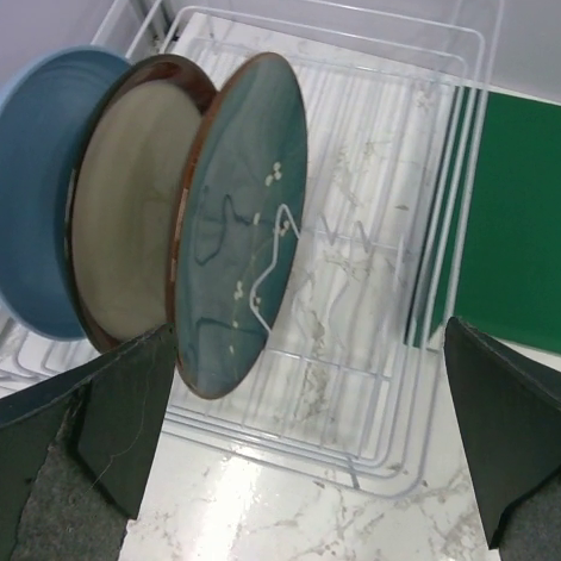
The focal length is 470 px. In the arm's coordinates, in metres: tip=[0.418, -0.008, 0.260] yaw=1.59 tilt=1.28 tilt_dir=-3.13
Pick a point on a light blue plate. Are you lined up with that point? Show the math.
Light blue plate: pixel (30, 132)
Spot straight below the gripper: (314, 420)
Error right in the picture ≈ -0.151 m
Error up in the picture ≈ 0.129 m
Picture right, in the arm's axes = (cos(yaw), sin(yaw)) = (cos(1.59), sin(1.59)) = (-0.019, 1.000)
Picture up, in the arm's axes = (-sin(yaw), cos(yaw)) = (-1.000, -0.019)
Move = error right × picture right + error up × picture up = -0.151 × (-0.019, 1.000) + 0.129 × (-1.000, -0.019) = (-0.126, -0.153) m
Goal = tip + move = (0.418, -0.008) + (-0.126, -0.153) = (0.292, -0.161) m
Length of the move = √((-0.126)² + (-0.153)²) = 0.198 m
Lined up (within 0.02 m)? 0.198 ≥ 0.02, so no
